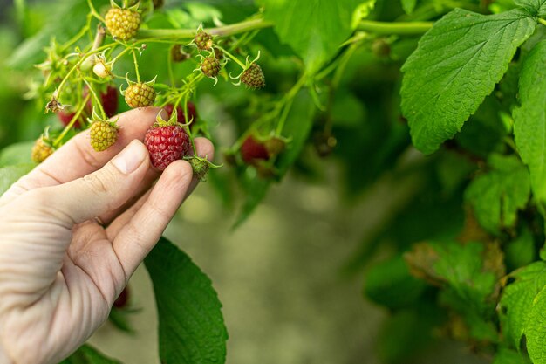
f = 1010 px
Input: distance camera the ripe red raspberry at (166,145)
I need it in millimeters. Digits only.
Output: 481
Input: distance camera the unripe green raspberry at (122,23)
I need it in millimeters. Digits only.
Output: 477
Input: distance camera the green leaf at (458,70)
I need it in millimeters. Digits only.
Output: 473
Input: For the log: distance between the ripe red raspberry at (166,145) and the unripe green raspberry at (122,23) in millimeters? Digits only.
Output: 61
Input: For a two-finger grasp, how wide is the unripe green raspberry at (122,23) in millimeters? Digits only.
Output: 15
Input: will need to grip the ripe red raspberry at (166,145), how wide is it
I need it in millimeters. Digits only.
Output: 20
